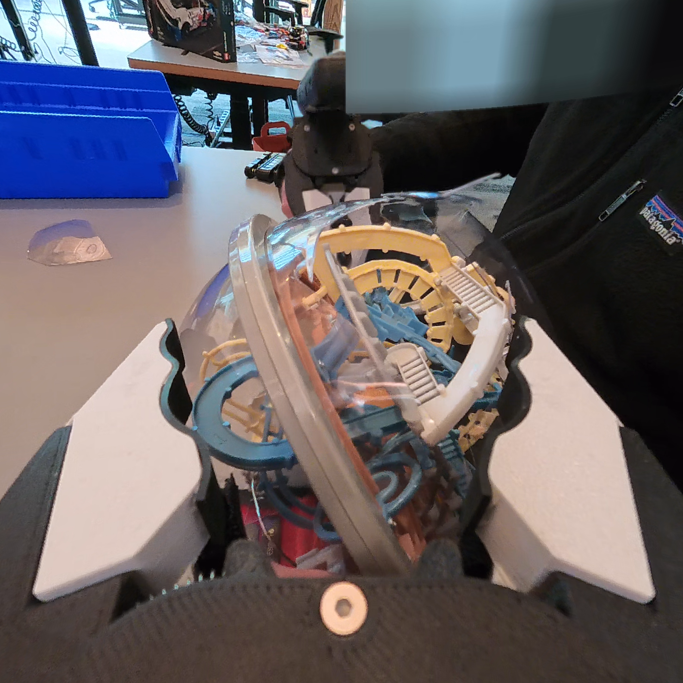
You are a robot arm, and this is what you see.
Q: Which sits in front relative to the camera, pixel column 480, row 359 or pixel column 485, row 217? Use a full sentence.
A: Of the two, pixel column 480, row 359 and pixel column 485, row 217, the one nearest the camera is pixel column 480, row 359.
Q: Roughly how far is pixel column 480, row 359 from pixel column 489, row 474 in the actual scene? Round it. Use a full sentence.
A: Measured point to point, pixel column 480, row 359 and pixel column 489, row 474 are 7 cm apart.
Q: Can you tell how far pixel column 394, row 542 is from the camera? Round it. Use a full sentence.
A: The distance between the lens and pixel column 394, row 542 is 9 cm.
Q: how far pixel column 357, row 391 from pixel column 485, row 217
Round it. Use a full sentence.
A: Pixel column 357, row 391 and pixel column 485, row 217 are 40 cm apart.
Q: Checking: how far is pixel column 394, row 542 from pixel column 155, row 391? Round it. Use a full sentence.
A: From pixel column 394, row 542 to pixel column 155, row 391 it is 7 cm.
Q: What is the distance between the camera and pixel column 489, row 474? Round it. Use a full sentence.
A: Pixel column 489, row 474 is at a depth of 7 cm.
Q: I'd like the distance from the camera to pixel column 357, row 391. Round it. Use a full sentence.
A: The camera depth at pixel column 357, row 391 is 11 cm.
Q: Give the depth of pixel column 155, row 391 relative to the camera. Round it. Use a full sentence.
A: Looking through the camera, pixel column 155, row 391 is about 9 cm away.
